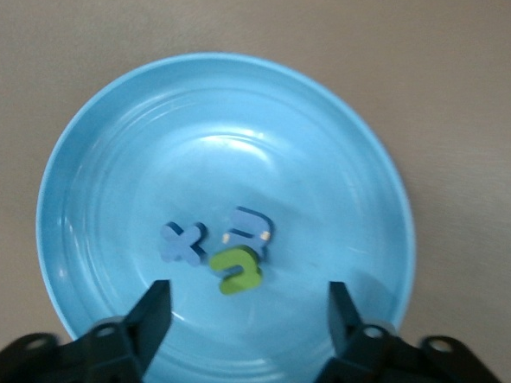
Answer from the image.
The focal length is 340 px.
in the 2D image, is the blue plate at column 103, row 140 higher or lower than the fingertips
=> Higher
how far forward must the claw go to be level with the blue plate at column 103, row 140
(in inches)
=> 0.8 in
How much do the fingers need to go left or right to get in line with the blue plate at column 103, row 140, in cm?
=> Left by 7.9 cm
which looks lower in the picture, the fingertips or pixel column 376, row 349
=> Pixel column 376, row 349
